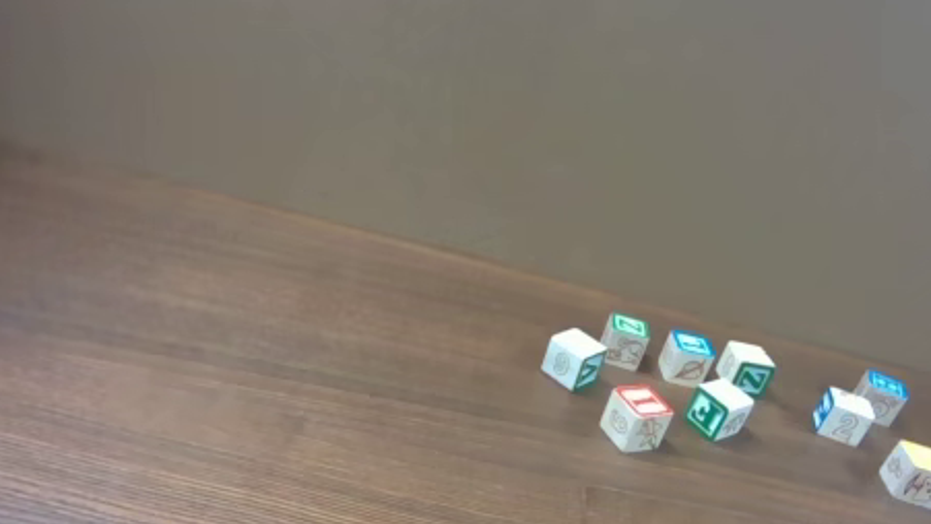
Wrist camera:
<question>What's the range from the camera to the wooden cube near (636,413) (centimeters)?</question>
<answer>41.2</answer>
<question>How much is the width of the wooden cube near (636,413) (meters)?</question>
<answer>0.039</answer>
